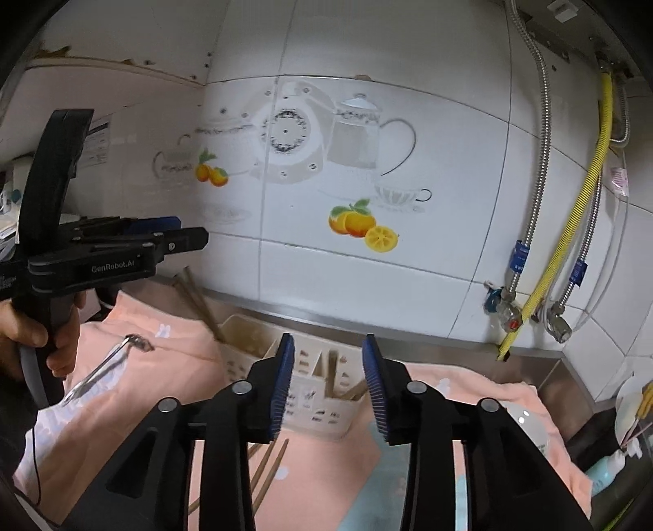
<question>Pixel (123, 274) or pixel (434, 192), which one's closer?</question>
<answer>Closer: pixel (123, 274)</answer>
<question>What depth would a depth sensor at the camera report for pixel (256, 118)?</question>
<answer>Depth: 0.293 m.</answer>
<question>How far is pixel (407, 402) from where the picture was taken?</question>
<answer>0.077 m or so.</answer>
<question>From where the camera sits, does pixel (152, 154) lie nearer than pixel (185, 246)?</question>
<answer>no</answer>
<question>Tell me the distance from the viewpoint to pixel (333, 207).</question>
<answer>About 0.333 m from the camera.</answer>
<question>Any idea how far pixel (434, 192) is from pixel (333, 207)?</question>
<answer>I get 0.140 m.</answer>
<question>Distance, pixel (407, 402) to pixel (185, 246)?</question>
<answer>Roughly 0.174 m in a straight line.</answer>
